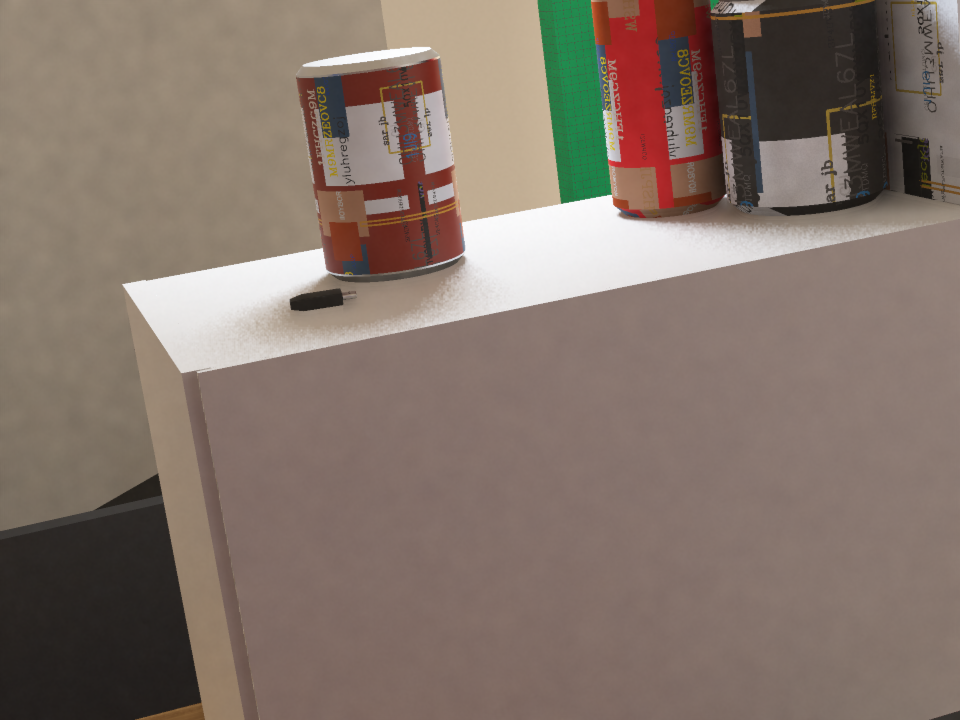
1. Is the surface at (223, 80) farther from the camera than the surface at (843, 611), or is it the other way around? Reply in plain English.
The surface at (223, 80) lies farther out.
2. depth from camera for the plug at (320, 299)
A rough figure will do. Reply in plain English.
The camera is 77 cm from the plug at (320, 299).
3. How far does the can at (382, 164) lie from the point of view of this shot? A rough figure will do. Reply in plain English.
About 80 cm from the camera.
